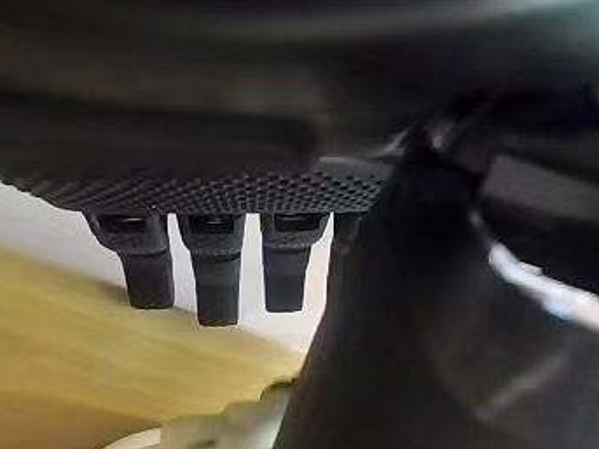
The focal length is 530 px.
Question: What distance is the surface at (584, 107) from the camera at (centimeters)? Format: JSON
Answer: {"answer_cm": 5.7}

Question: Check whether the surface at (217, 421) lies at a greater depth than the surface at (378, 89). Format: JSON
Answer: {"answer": true}

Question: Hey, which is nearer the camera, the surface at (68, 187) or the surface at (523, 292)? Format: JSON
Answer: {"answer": "surface at (523, 292)"}

